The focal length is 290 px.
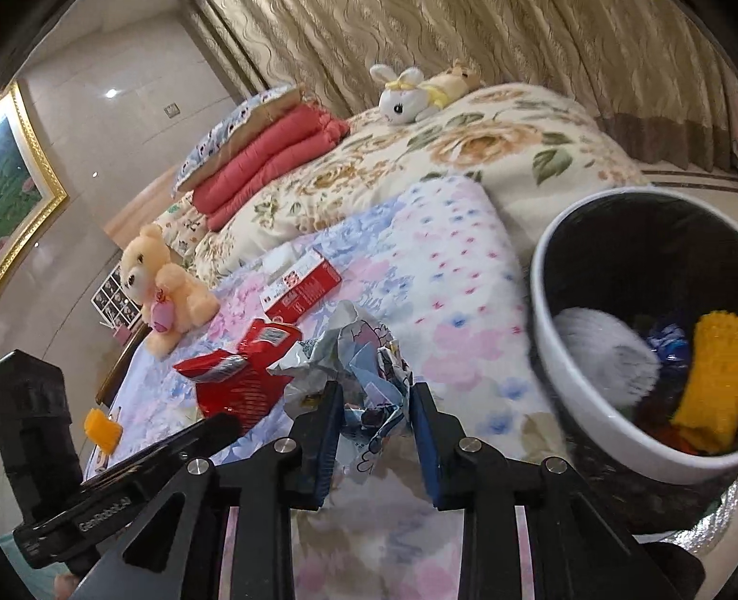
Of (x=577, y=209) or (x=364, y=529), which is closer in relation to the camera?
(x=364, y=529)

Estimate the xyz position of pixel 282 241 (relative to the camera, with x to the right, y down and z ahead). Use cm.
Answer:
(-19.0, -13.0, 62.1)

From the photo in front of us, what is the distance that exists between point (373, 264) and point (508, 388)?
0.198m

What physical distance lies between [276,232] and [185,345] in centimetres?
31.6

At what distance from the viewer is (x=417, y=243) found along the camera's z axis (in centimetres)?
29.2

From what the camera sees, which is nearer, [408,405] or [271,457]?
[271,457]

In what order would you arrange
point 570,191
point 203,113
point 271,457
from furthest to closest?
point 203,113 > point 570,191 > point 271,457

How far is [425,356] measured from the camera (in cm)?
19.0

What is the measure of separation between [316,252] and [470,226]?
0.165 meters

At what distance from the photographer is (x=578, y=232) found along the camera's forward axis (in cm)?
16.3

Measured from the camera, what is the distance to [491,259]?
0.225 m

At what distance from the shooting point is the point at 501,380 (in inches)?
5.84

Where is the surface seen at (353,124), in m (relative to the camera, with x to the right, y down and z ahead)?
(-0.070, -0.763, 1.108)

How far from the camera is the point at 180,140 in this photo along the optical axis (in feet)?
4.133

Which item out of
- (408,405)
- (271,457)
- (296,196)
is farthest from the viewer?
(296,196)

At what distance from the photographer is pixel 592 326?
0.475 feet

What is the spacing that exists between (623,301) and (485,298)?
13.7cm

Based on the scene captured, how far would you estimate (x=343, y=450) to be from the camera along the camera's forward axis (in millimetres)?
122

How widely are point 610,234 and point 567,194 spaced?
17.0 centimetres

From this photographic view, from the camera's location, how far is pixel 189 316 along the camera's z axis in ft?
1.446

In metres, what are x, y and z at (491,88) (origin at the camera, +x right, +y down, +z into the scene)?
(0.327, -0.580, 0.592)

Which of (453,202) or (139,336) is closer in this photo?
(453,202)

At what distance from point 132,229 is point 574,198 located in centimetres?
152.3
